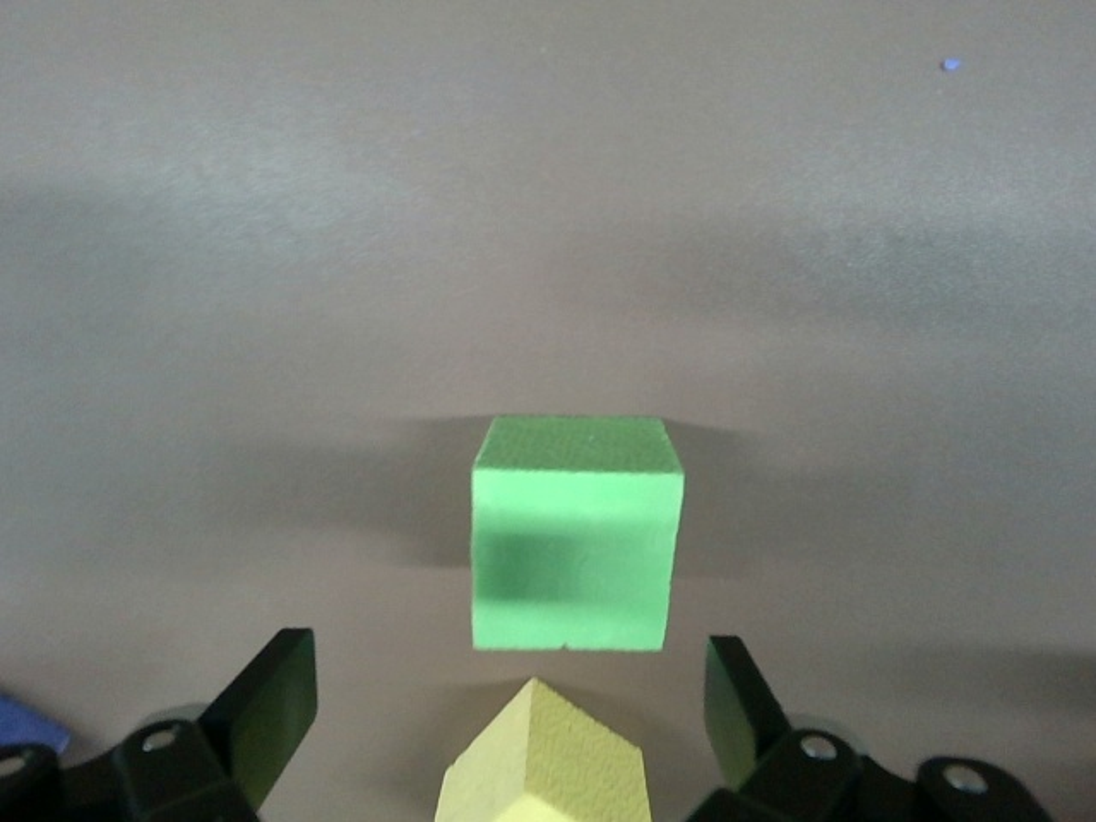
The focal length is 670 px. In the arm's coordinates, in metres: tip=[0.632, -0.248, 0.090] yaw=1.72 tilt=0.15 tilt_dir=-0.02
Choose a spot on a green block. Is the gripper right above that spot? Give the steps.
Green block: pixel (574, 533)
Going straight down, the gripper lands at: (521, 597)
Offset right in the picture ≈ 0.016 m
Offset up in the picture ≈ 0.021 m
Picture right, in the arm's axes = (cos(yaw), sin(yaw)) = (cos(1.72), sin(1.72)) = (-0.149, 0.989)
Picture up, in the arm's axes = (-sin(yaw), cos(yaw)) = (-0.989, -0.149)
Move = offset right × picture right + offset up × picture up = 0.016 × (-0.149, 0.989) + 0.021 × (-0.989, -0.149) = (-0.023, 0.013) m
Target = tip + move = (0.632, -0.248) + (-0.023, 0.013) = (0.609, -0.235) m
Length of the move = √((-0.023)² + 0.013²) = 0.026 m
Lined up (within 0.02 m)? 0.026 ≥ 0.02, so no
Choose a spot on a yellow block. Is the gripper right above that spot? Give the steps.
Yellow block: pixel (545, 757)
Going straight down, the gripper lands at: (521, 597)
Offset right in the picture ≈ 0.004 m
Offset up in the picture ≈ -0.080 m
Picture right, in the arm's axes = (cos(yaw), sin(yaw)) = (cos(1.72), sin(1.72)) = (-0.149, 0.989)
Picture up, in the arm's axes = (-sin(yaw), cos(yaw)) = (-0.989, -0.149)
Move = offset right × picture right + offset up × picture up = 0.004 × (-0.149, 0.989) + (-0.080) × (-0.989, -0.149) = (0.079, 0.016) m
Target = tip + move = (0.632, -0.248) + (0.079, 0.016) = (0.711, -0.232) m
Length of the move = √(0.079² + 0.016²) = 0.081 m
Lined up (within 0.02 m)? 0.081 ≥ 0.02, so no
